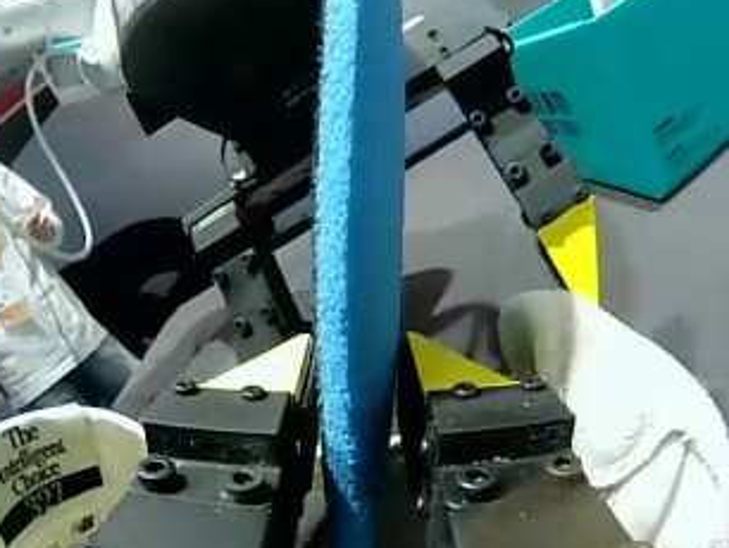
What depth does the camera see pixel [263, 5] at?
Estimated at 0.119m.
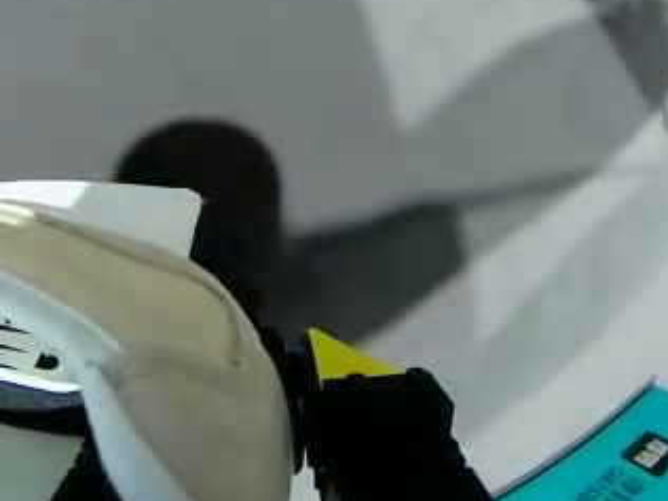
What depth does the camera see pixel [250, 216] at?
Estimated at 0.189m.
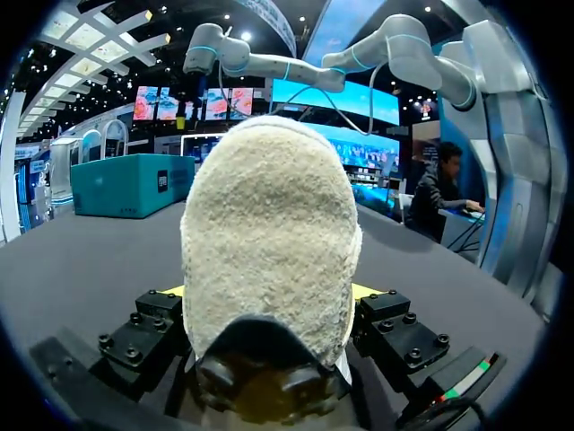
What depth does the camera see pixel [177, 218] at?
Estimated at 0.353m.
